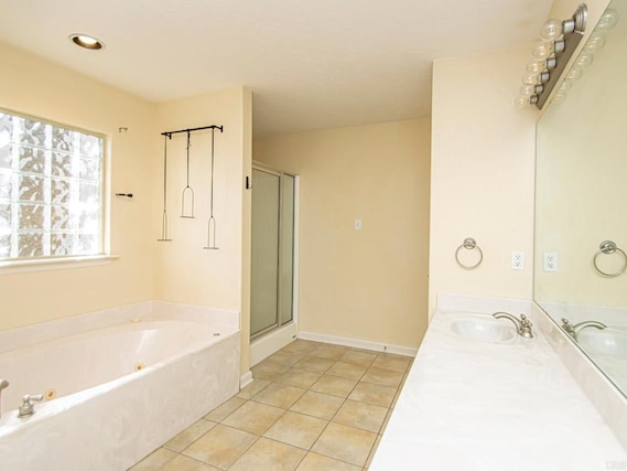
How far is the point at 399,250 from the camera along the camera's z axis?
3.45 metres

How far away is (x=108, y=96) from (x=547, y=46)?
113 inches

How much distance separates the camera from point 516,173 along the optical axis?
6.29 ft

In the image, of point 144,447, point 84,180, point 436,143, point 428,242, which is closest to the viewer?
point 144,447

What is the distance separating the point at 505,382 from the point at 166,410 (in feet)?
5.84

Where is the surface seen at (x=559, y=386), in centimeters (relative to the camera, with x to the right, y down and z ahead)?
(80, 49, 109)

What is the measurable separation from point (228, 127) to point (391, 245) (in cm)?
199

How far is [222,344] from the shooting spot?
2.35 m

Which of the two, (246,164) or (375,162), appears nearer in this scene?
(246,164)

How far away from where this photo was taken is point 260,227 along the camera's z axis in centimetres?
333

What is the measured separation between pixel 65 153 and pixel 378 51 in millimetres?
2283

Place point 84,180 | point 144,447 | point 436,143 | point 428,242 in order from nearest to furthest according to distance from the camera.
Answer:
point 144,447
point 436,143
point 84,180
point 428,242

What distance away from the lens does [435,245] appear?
2103 millimetres

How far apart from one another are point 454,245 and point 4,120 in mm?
2895

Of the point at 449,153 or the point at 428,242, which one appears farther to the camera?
the point at 428,242

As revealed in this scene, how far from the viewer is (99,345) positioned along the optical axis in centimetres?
231

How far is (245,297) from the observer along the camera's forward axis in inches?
104

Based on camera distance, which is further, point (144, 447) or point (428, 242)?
point (428, 242)

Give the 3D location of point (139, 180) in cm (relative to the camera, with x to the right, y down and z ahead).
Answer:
(-151, -48, 282)

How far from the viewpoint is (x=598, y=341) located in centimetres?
105

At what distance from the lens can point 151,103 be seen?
290 cm

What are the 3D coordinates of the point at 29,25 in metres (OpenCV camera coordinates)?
(-1.56, -1.15, 1.78)

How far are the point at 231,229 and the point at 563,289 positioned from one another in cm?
211
